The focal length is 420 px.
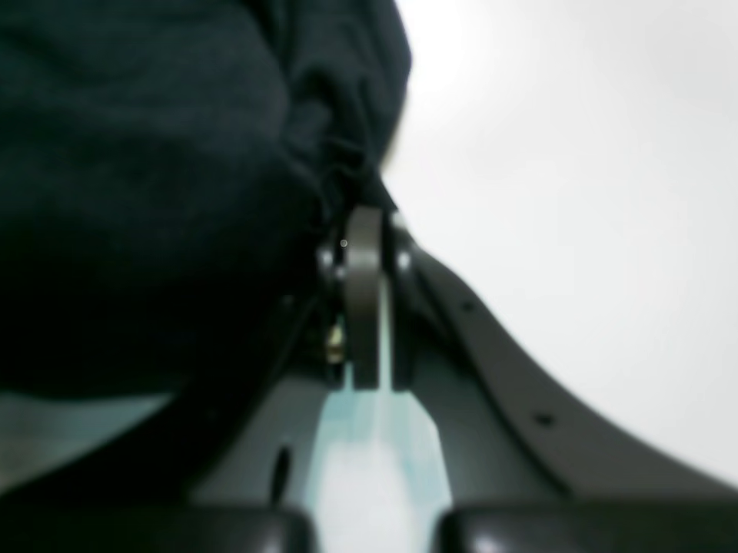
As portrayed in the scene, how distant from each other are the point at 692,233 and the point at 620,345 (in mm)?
43

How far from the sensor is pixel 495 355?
0.226 feet

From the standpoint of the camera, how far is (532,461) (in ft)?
0.164

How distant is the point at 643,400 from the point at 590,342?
1.01 inches

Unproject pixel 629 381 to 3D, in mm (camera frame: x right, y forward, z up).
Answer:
(82, 131, -33)

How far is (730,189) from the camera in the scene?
0.133 metres

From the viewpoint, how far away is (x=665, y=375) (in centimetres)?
13.1

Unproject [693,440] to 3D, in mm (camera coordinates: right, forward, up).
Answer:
(104, 132, -53)

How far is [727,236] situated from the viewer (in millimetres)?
133

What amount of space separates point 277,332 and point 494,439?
0.135ft

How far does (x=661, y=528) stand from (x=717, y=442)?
5.31 inches

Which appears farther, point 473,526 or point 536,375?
point 536,375

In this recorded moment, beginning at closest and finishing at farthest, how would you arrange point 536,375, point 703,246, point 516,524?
point 516,524 < point 536,375 < point 703,246

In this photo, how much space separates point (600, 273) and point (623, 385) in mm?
36

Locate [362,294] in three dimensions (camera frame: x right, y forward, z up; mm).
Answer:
(-1, 93, -4)

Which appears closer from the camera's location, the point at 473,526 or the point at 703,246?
the point at 473,526

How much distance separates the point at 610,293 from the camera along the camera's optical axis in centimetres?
13.1

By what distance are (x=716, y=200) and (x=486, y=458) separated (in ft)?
0.421

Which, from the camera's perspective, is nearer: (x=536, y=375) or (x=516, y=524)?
(x=516, y=524)

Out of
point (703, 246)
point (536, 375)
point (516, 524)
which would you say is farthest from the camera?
point (703, 246)

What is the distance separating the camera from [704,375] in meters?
0.132

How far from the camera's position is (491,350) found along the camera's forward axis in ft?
0.230

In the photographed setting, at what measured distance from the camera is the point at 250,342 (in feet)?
0.248
